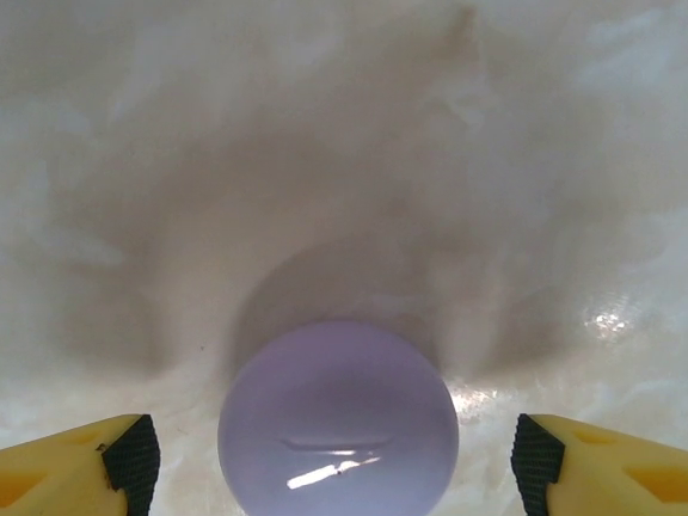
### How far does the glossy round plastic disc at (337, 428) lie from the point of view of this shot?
88 mm

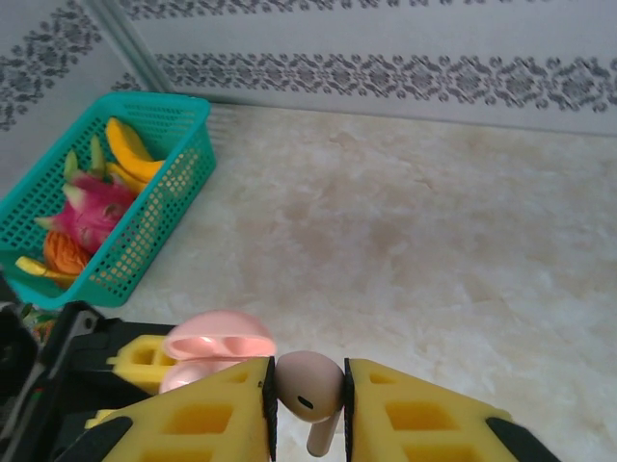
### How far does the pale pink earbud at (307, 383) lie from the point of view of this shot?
86 mm

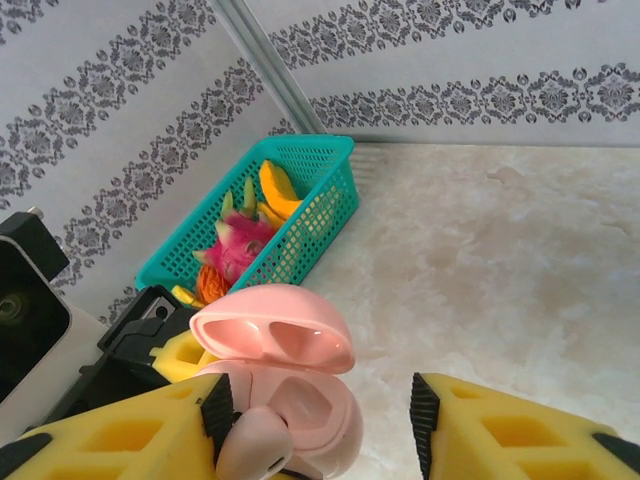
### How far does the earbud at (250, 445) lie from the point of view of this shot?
84 mm

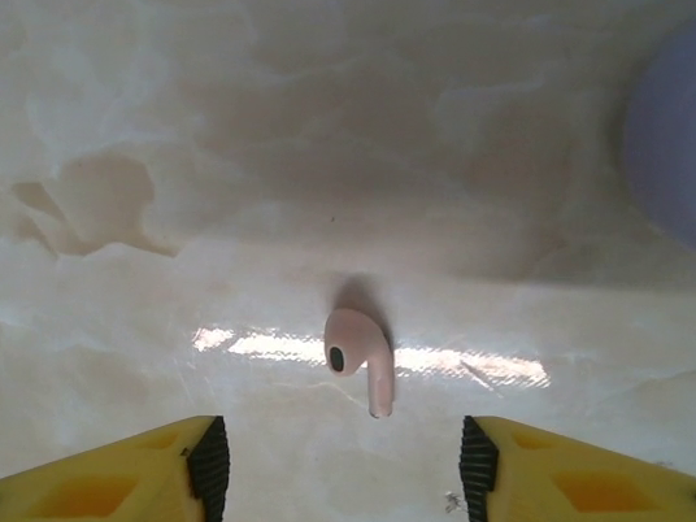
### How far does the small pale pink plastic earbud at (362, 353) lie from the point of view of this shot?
121 mm

